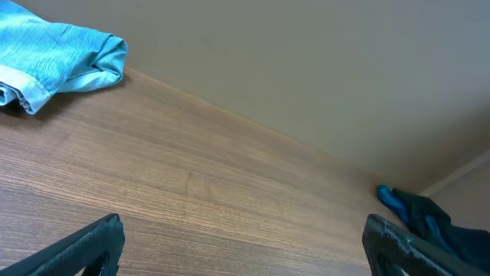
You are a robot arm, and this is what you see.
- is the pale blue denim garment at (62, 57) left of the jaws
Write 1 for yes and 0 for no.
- 1
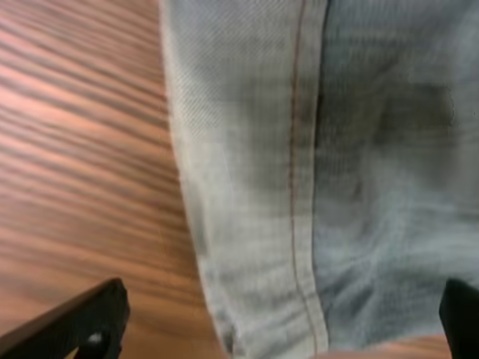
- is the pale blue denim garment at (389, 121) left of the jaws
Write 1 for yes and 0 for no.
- 0
